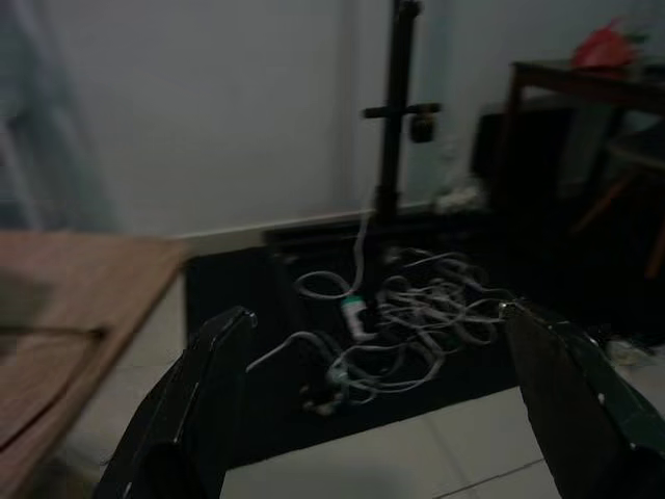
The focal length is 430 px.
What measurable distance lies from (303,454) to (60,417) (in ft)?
2.614

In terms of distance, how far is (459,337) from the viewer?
1.197 metres

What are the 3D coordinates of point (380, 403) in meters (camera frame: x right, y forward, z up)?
(0.103, 1.022, -0.369)

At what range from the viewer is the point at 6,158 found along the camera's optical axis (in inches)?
43.51

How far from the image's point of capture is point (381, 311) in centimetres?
126.0

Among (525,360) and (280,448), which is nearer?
(525,360)

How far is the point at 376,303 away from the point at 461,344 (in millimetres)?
272

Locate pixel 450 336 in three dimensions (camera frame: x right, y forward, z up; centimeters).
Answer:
(31.7, 120.0, -24.2)

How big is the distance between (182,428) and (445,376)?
1101 mm

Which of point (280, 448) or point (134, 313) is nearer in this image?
point (134, 313)

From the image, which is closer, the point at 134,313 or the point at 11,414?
the point at 11,414

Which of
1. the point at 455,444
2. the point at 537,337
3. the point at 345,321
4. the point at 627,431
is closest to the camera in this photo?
the point at 627,431

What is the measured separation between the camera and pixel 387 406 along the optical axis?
3.328 feet

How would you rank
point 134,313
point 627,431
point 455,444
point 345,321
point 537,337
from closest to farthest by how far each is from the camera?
point 627,431 → point 537,337 → point 134,313 → point 455,444 → point 345,321

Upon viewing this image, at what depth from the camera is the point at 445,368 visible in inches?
43.70

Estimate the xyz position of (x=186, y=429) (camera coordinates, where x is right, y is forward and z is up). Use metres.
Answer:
(-0.025, 0.070, -0.030)

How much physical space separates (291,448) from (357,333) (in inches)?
14.16

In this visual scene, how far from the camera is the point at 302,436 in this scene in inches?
38.04

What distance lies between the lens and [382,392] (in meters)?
1.046

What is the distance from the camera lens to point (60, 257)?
0.364 meters

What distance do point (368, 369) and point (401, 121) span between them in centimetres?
73.4

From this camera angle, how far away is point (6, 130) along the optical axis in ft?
3.416

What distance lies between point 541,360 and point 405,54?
4.077 ft
